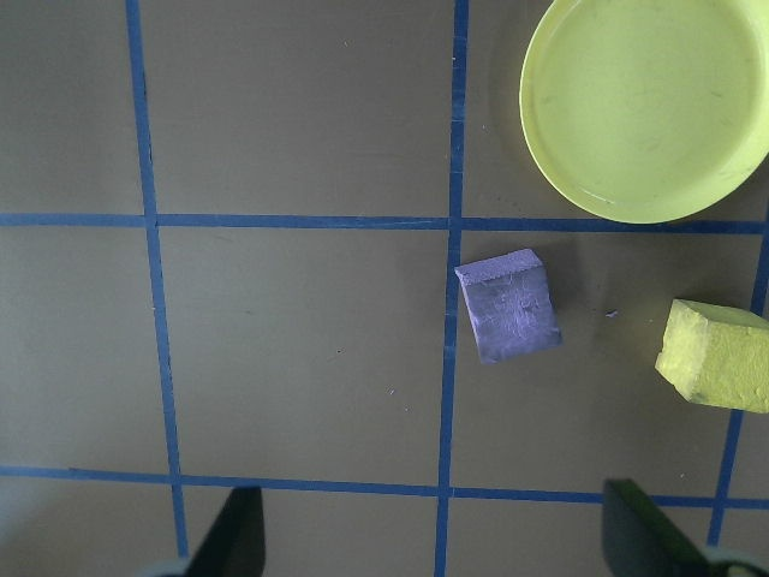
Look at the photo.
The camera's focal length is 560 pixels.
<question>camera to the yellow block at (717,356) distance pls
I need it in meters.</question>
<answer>Approximately 0.385m.</answer>
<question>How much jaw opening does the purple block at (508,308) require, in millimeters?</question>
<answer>Probably around 58mm.</answer>
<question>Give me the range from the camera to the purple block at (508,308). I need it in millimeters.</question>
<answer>392mm from the camera.</answer>
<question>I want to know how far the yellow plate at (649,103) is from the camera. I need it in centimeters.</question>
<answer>Somewhere near 40.0cm.</answer>
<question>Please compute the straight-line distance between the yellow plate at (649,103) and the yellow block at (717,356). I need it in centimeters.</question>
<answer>Roughly 18.6cm.</answer>
